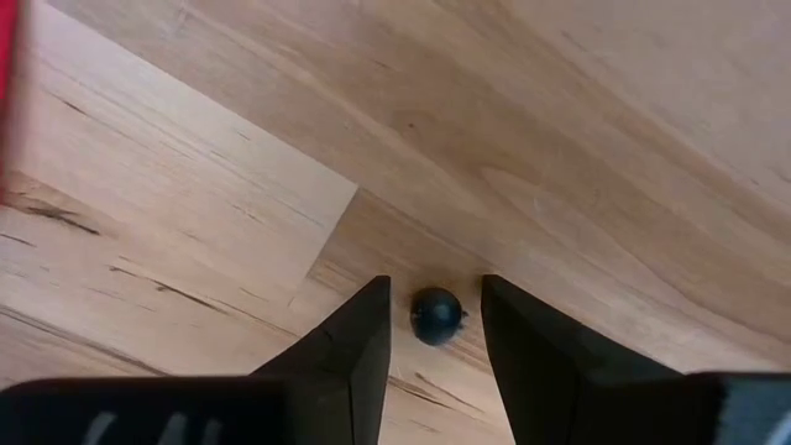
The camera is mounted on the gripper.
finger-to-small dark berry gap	7 mm
